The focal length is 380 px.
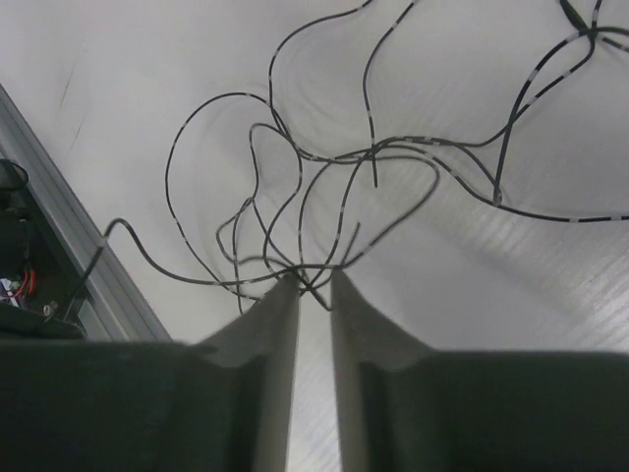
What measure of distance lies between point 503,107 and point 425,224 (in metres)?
0.058

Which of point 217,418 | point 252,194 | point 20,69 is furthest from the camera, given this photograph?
point 20,69

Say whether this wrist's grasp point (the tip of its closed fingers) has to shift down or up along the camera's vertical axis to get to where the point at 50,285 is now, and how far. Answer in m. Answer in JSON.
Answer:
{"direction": "down", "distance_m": 0.024}

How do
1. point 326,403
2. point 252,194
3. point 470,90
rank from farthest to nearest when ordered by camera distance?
point 252,194, point 326,403, point 470,90

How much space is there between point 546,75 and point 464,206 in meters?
0.060

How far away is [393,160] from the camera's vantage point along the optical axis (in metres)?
0.183

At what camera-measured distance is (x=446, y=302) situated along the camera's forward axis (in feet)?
0.563

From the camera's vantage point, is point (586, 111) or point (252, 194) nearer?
point (586, 111)

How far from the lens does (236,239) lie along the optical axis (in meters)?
0.235

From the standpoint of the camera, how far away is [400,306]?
0.183m

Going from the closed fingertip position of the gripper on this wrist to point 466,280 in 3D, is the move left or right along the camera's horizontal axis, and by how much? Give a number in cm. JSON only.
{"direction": "right", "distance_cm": 6.7}

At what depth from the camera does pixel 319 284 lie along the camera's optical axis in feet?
0.674

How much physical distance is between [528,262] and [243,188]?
15.6cm

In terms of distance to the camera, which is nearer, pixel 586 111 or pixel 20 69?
pixel 586 111

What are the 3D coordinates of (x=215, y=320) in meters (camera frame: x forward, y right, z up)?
(0.246, -0.065, -0.052)

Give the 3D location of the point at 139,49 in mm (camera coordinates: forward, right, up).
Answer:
(280, -132, 140)

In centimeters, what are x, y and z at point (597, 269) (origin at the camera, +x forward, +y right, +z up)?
(14.3, 10.5, -1.2)

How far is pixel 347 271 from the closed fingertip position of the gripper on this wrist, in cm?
5.1

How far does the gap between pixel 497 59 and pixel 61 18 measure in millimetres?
367

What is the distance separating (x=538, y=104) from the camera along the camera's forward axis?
152mm

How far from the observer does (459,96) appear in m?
0.168

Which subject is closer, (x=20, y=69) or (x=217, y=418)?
(x=217, y=418)

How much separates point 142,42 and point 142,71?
0.021m

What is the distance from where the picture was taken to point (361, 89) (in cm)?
19.2

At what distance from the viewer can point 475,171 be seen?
16.5 centimetres

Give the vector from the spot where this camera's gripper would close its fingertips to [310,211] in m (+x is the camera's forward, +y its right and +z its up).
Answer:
(0.058, -0.002, 0.032)

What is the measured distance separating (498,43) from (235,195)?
0.515 ft
